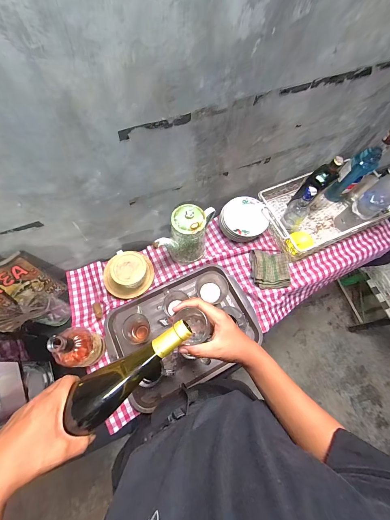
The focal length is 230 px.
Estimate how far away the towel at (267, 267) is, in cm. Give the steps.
Opposite edges: (251, 269), (289, 269)
Real span ≈ 12.4 cm
Span in pixels = 289 − 251 = 38 px
Distance from the camera = focal length × real span ÷ span in pixels = 230 × 12.4 ÷ 38 = 75.1 cm
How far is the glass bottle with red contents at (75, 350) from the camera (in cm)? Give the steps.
Opposite edges: (47, 347), (105, 347)
Real span ≈ 14.4 cm
Span in pixels = 105 − 47 = 58 px
Distance from the camera = focal length × real span ÷ span in pixels = 230 × 14.4 ÷ 58 = 57.1 cm
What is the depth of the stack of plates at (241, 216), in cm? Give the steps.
Opposite edges: (218, 219), (268, 219)
Real span ≈ 17.1 cm
Span in pixels = 268 − 218 = 50 px
Distance from the camera = focal length × real span ÷ span in pixels = 230 × 17.1 ÷ 50 = 78.7 cm
